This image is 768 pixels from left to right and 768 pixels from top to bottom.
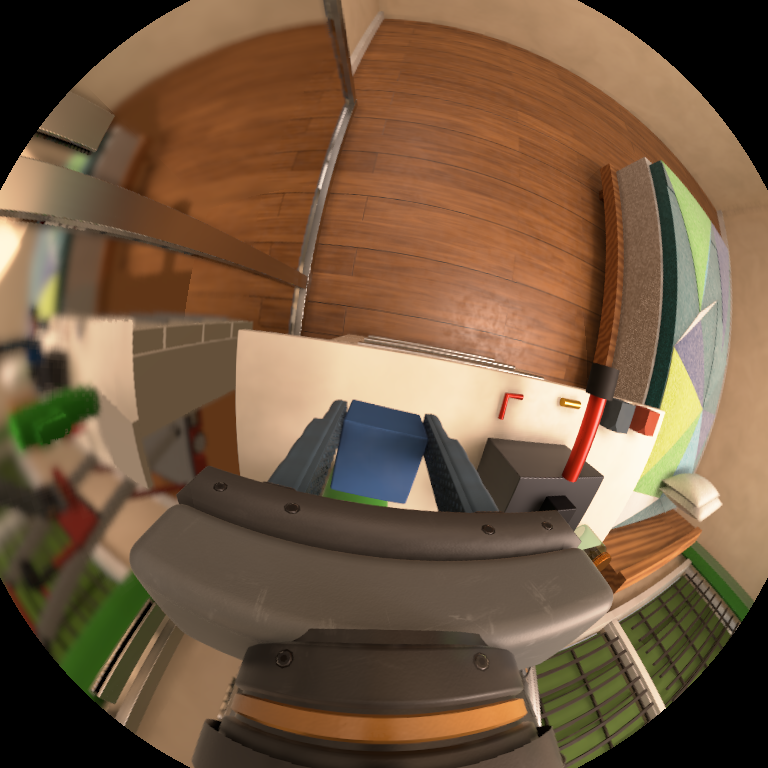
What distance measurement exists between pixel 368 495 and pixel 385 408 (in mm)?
72

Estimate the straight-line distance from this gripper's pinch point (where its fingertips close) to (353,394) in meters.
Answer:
0.19

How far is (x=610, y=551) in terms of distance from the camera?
0.68 m

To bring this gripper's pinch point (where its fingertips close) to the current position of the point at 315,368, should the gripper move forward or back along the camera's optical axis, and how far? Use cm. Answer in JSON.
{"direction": "forward", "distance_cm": 17.1}

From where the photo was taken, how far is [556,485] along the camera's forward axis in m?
0.28

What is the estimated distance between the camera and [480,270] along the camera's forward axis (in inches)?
42.48

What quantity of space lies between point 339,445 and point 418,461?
5.7cm

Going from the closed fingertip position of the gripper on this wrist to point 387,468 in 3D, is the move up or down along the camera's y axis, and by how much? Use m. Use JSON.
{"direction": "down", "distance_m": 0.030}

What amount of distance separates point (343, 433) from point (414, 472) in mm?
58

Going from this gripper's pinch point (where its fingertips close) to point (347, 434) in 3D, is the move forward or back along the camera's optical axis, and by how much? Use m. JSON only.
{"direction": "back", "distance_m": 0.034}

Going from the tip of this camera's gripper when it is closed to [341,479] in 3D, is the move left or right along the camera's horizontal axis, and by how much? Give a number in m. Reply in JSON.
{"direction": "left", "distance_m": 0.032}

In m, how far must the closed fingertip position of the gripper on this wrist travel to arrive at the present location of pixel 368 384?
0.18

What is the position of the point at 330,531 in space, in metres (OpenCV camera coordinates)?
(-0.014, 0.038, 0.059)

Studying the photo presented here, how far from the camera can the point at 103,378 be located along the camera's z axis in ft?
0.72

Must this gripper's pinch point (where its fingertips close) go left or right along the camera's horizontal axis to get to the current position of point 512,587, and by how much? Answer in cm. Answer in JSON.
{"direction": "right", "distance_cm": 3.1}

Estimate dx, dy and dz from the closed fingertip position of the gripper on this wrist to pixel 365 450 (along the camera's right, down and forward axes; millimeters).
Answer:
(-13, 16, -31)

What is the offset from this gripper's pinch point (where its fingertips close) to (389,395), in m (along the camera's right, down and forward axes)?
(0.008, -0.013, 0.180)

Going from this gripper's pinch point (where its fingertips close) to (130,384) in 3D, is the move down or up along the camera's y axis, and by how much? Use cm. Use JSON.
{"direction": "up", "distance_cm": 2.9}

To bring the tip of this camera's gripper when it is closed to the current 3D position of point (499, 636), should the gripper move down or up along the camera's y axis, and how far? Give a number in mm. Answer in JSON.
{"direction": "down", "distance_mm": 22}

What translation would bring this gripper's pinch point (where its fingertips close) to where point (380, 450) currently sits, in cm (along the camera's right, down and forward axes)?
(-0.3, 1.6, -3.2)
